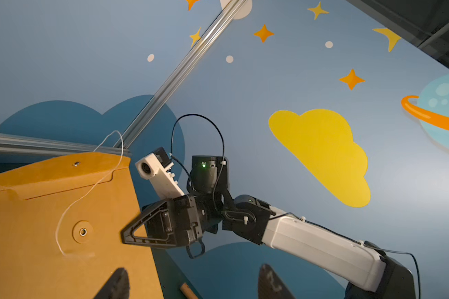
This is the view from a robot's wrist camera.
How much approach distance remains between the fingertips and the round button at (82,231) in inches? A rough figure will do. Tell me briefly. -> Still 5 inches.
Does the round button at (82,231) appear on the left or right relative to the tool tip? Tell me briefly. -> Left, as far as I can tell.
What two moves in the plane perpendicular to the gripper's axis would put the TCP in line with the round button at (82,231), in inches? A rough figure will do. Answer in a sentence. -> It's 5 inches to the left and 5 inches down.
